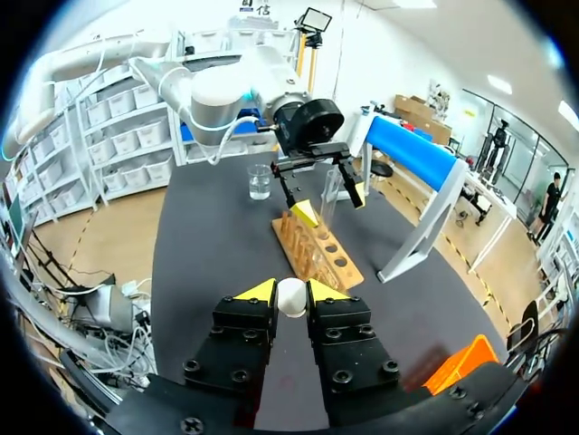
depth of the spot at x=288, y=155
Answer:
28.1 centimeters
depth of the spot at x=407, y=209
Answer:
190.1 centimeters
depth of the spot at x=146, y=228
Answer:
134.7 centimeters
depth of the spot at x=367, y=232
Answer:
46.3 centimeters
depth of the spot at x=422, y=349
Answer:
22.2 centimeters
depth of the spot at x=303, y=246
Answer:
34.4 centimeters
